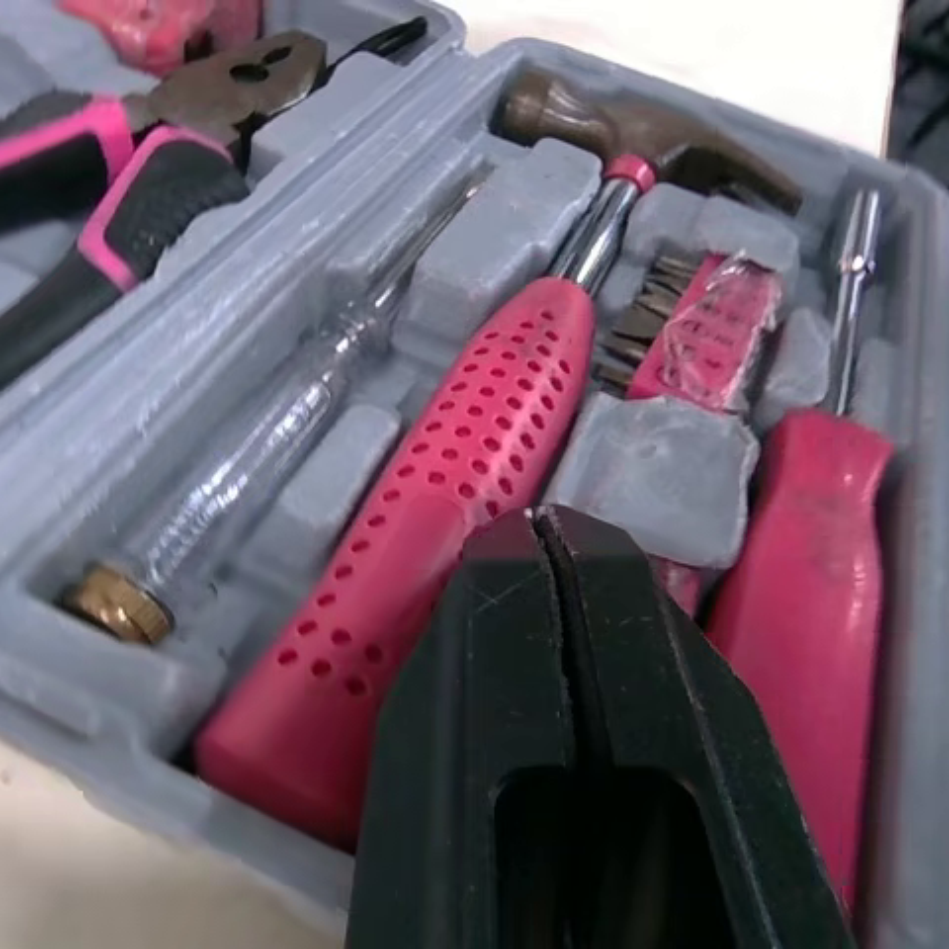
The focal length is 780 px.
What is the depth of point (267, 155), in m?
0.152
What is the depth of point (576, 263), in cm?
15.2
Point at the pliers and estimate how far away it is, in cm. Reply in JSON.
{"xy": [153, 159], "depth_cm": 14.1}
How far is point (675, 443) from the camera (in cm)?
12.3
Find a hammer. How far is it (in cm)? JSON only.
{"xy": [649, 143], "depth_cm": 18.4}
